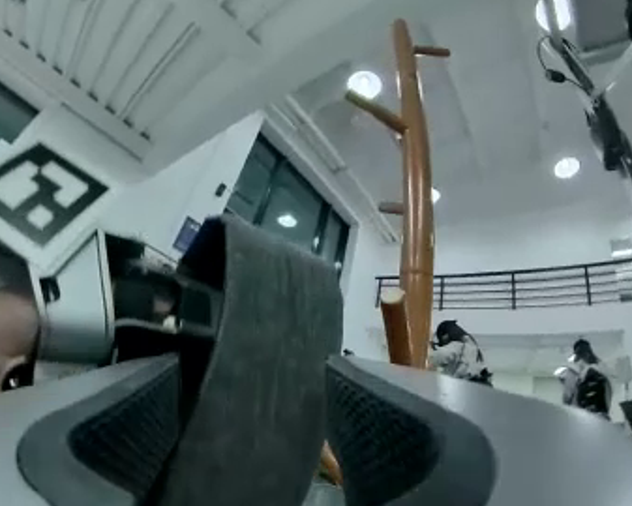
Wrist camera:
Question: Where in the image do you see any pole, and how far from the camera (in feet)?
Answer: x=411, y=201, 1.0 ft

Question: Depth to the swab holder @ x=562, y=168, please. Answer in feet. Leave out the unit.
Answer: Not in this picture

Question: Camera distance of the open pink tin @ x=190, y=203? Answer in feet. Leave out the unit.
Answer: Not found

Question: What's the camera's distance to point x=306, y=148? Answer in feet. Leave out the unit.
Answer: 14.9

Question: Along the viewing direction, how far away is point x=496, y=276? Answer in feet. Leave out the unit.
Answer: 16.3

